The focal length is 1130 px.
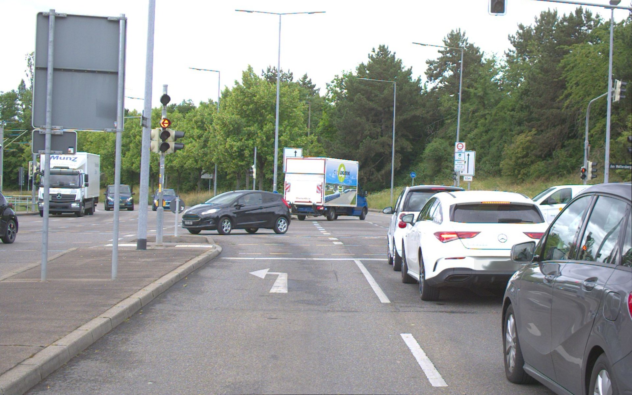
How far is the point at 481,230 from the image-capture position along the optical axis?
13863 millimetres

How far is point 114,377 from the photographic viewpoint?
345 inches

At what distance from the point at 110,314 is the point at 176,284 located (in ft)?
12.6

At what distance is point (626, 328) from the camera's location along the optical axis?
5.32m

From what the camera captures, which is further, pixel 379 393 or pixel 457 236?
pixel 457 236

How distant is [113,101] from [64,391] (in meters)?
8.26

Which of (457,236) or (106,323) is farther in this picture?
(457,236)

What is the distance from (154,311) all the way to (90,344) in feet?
10.8

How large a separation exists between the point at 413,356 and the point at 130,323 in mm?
3396

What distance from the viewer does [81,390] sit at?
320 inches

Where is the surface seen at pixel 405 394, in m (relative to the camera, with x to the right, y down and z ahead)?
(0.67, 1.47, 8.28)

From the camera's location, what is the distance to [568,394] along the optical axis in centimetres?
694

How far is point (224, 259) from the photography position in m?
22.9

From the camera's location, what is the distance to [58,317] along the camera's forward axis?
11.4 metres

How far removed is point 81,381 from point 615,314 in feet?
14.3

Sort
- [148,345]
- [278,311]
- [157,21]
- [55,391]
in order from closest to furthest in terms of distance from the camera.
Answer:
[55,391] < [148,345] < [278,311] < [157,21]

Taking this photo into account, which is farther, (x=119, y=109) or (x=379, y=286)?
(x=379, y=286)

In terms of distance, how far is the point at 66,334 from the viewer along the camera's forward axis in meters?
10.2

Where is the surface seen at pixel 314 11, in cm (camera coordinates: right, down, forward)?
(2, -992, 6200)

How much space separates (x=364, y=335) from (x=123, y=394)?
381 cm

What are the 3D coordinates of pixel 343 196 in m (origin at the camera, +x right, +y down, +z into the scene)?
(1.55, 0.16, 59.81)

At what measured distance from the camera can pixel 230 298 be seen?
14.9 metres

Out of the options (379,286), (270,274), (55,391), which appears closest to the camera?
(55,391)
